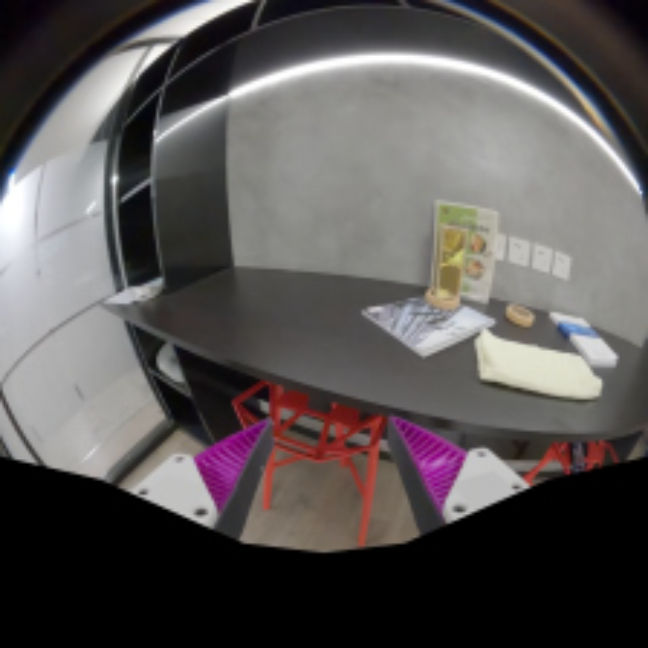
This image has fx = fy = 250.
Need the closer of the red metal chair at <310, 435> and the surface at <377, 114> to the camera.
Answer:
The surface at <377, 114> sits closer.
Tell me how far into the scene the pale folded towel sits, measured from the camera. (Unit: centimetres)
Answer:
About 40.3 centimetres.
Give me the depth of the dark table at <276, 308>. (Unit: centimetres)
Answer:
Looks like 70.1 centimetres.
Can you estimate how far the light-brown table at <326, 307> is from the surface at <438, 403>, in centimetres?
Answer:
I can't find the light-brown table in this picture.
